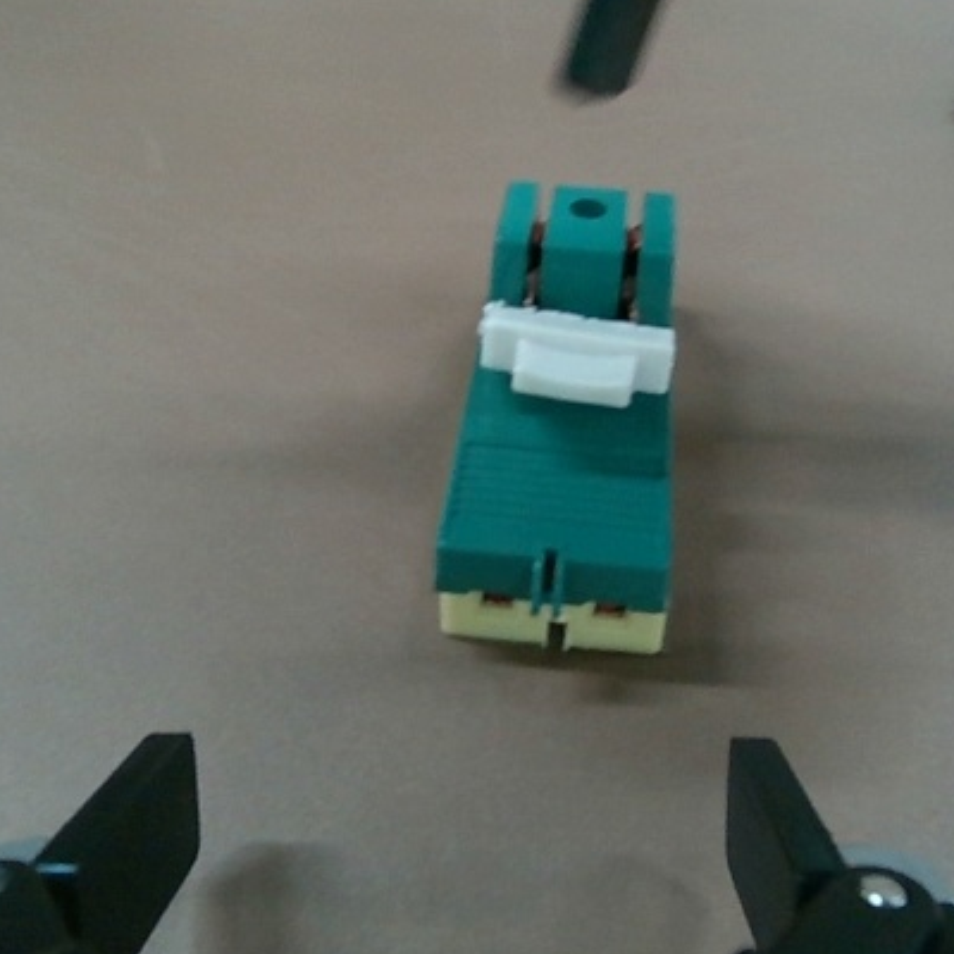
* **horizontal and vertical gripper correction for the white lever (centimeters; count right and up as positive):** (2.1, 7.7)
* **tool tip to the white lever along axis (centimeters):** 2.0
